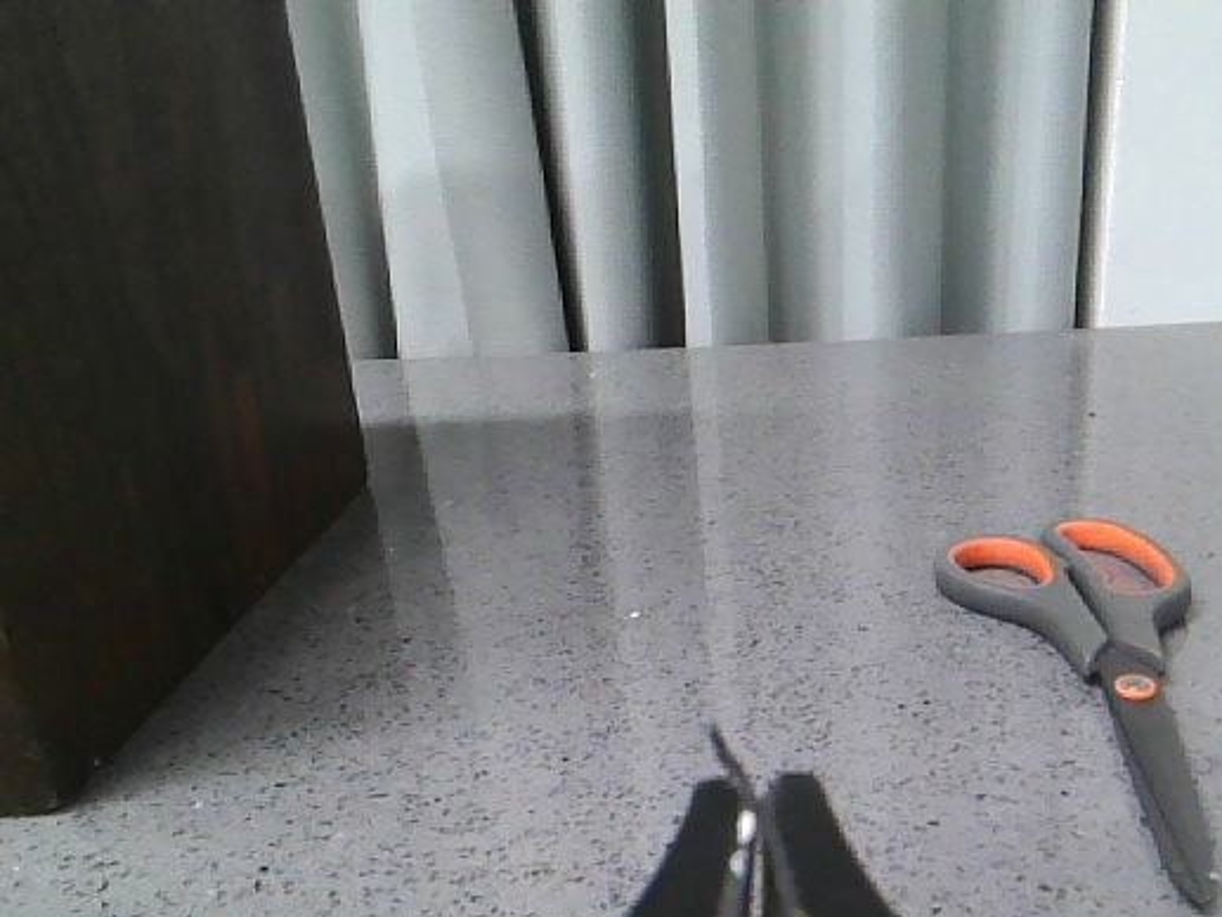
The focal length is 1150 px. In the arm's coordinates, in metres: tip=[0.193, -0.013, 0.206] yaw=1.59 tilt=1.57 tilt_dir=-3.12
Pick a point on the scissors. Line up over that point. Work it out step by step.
Scissors: pixel (1133, 686)
Spot straight below the gripper: below the picture
Offset right in the picture ≈ 0.092 m
Offset up in the picture ≈ 0.177 m
Picture right, in the arm's axes = (cos(yaw), sin(yaw)) = (cos(1.59), sin(1.59)) = (-0.019, 1.000)
Picture up, in the arm's axes = (-sin(yaw), cos(yaw)) = (-1.000, -0.019)
Move = offset right * picture right + offset up * picture up = 0.092 * (-0.019, 1.000) + 0.177 * (-1.000, -0.019) = (-0.179, 0.089) m
New position = tip + move = (0.193, -0.013) + (-0.179, 0.089) = (0.014, 0.076) m
Distance to move = sqrt((-0.179)^2 + 0.089^2) = 0.200 m
Lined up before moving (within 0.02 m)? 0.200 >= 0.02, so no
